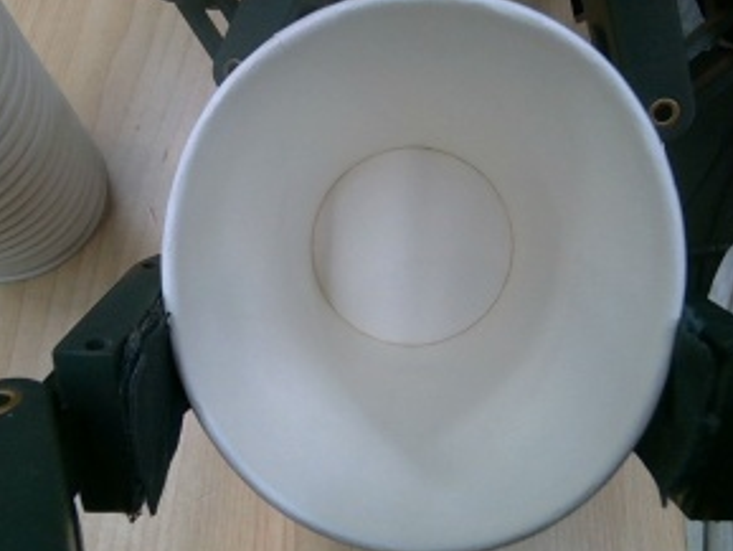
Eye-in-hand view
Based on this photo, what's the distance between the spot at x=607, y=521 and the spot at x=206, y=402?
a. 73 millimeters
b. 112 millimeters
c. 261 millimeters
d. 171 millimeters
d
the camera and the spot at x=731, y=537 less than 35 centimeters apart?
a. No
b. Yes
b
